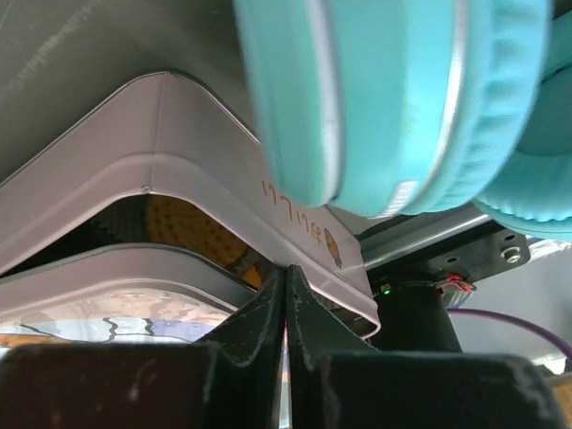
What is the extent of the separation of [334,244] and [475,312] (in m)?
0.20

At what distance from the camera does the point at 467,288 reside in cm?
30.2

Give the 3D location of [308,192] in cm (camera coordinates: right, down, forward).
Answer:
(0.5, -0.5, 8.9)

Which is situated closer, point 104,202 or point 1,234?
point 104,202

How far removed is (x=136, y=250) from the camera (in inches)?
4.46

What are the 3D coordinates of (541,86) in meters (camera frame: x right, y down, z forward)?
(0.097, -0.048, 0.138)

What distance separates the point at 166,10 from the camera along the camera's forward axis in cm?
11.9

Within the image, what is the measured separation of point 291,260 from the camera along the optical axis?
151mm

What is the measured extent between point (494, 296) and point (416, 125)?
0.34 meters

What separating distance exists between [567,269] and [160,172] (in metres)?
0.36

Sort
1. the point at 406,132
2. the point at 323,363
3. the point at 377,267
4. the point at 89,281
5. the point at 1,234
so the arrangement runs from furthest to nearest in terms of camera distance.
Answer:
the point at 377,267 → the point at 1,234 → the point at 89,281 → the point at 406,132 → the point at 323,363

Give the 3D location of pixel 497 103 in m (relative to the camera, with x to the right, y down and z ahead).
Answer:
(0.039, -0.020, 0.068)

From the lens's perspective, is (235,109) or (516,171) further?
(235,109)

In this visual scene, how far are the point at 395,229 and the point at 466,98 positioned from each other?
196 millimetres

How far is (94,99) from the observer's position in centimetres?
14.1

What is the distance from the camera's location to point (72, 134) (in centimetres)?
14.5

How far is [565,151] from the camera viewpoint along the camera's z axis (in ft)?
0.38

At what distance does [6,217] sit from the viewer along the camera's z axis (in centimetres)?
14.1

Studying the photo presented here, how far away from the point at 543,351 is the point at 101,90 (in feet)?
2.28

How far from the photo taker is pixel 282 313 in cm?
9.9

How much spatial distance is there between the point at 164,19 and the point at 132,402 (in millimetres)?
123

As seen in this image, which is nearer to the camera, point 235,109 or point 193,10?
point 193,10

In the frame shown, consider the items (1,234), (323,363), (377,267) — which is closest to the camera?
(323,363)
